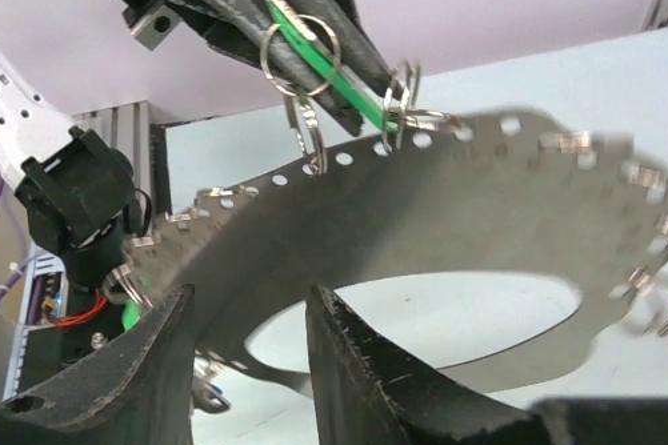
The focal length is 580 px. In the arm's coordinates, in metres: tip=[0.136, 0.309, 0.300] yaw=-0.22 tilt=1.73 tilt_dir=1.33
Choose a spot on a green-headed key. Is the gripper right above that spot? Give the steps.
Green-headed key: at (326, 57)
Spot straight below the gripper: below the picture
Gap right in the picture ~ 0.024 m
Gap up in the picture ~ 0.024 m
Picture right, in the arm's axes = (cos(yaw), sin(yaw)) = (cos(-0.22), sin(-0.22)) = (0.976, -0.218)
Picture up, in the arm's axes = (-sin(yaw), cos(yaw)) = (0.218, 0.976)
Move = gap right * picture right + gap up * picture up = 0.024 * (0.976, -0.218) + 0.024 * (0.218, 0.976) = (0.029, 0.018) m
New position = tip + move = (0.136, 0.309) + (0.029, 0.018) = (0.165, 0.327) m
Length of the move = sqrt(0.029**2 + 0.018**2) = 0.034 m
Lined up (within 0.02 m)? 0.034 >= 0.02, so no
